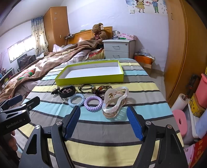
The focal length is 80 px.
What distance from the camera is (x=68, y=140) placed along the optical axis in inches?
5.21

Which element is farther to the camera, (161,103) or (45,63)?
(45,63)

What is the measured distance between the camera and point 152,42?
3.386 ft

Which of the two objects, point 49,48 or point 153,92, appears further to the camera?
point 49,48

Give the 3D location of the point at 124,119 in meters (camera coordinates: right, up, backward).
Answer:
(0.050, -0.075, -0.170)

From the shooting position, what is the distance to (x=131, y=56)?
1099mm

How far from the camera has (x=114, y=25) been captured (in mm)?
1193

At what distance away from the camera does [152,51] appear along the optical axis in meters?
1.110

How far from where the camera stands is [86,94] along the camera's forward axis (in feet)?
0.829

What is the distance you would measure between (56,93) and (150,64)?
50.56 inches

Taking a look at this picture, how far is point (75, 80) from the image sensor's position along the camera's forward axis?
28.8 cm

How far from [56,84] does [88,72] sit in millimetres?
156

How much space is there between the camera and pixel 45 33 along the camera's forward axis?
1702 mm

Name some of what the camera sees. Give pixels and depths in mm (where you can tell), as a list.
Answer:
- blue coil tie [76,100]
- purple coil tie [93,103]
- empty lime-green box [89,78]: 281 mm
- black cord tie [86,87]

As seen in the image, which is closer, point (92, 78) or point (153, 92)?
point (153, 92)

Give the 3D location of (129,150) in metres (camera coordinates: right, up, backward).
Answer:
(0.051, -0.121, -0.110)

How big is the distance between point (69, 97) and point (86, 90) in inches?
2.48

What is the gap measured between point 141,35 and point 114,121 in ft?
4.859
